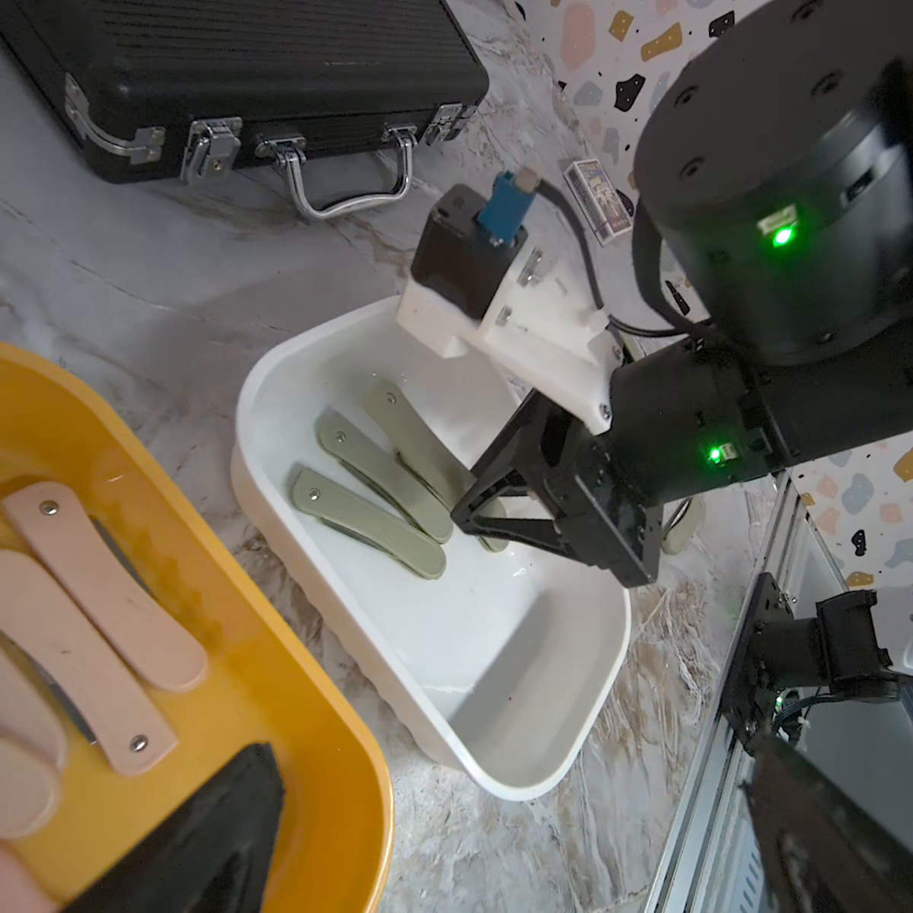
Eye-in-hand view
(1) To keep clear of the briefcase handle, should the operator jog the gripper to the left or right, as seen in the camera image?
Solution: right
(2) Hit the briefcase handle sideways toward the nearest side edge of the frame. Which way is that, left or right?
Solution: left
